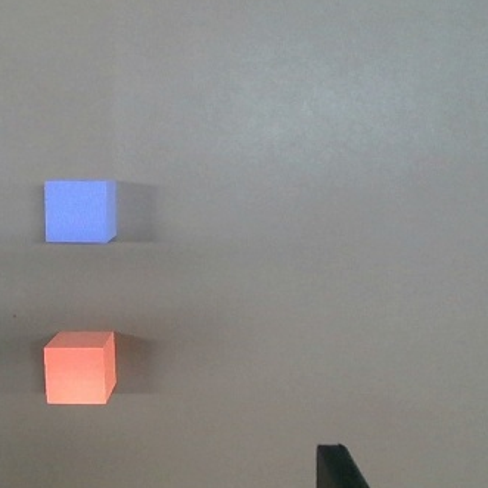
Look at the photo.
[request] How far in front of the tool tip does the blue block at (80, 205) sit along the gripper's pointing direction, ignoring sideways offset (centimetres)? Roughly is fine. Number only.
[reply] 40
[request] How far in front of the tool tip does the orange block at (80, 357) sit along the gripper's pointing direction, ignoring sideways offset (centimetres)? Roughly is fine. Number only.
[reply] 41
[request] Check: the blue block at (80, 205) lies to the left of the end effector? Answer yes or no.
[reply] yes
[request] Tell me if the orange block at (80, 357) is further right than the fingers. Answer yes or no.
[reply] no
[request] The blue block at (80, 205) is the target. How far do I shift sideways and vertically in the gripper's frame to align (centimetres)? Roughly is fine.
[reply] left 9 / up 6
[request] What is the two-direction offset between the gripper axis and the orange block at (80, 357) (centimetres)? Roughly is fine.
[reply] left 9 / down 10
